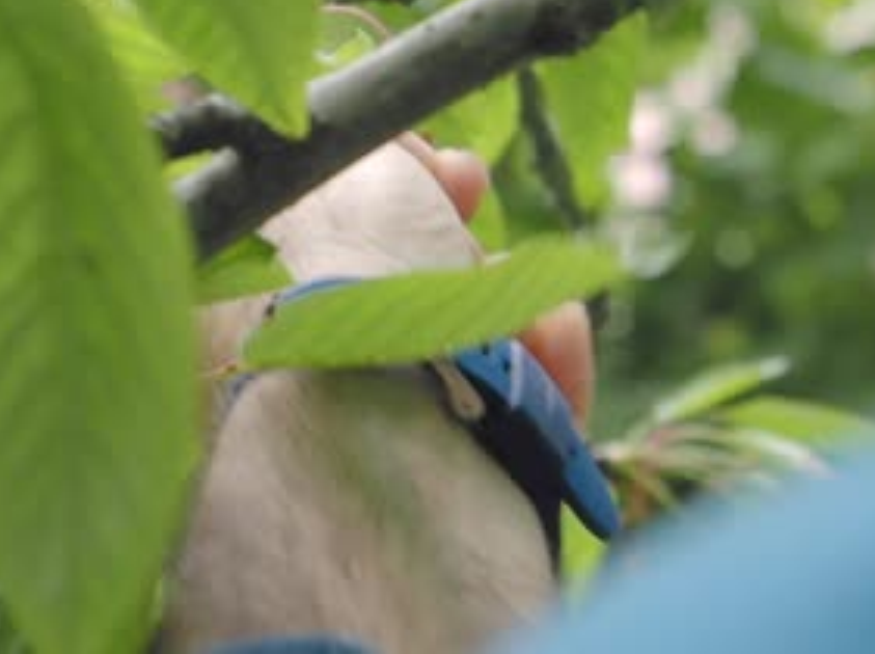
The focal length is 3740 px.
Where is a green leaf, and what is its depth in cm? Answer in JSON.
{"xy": [431, 309], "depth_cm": 89.7}
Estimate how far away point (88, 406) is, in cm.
74.5
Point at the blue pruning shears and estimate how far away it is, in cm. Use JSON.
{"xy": [521, 421], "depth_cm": 102.1}
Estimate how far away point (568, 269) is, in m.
0.875
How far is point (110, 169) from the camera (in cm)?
75.4
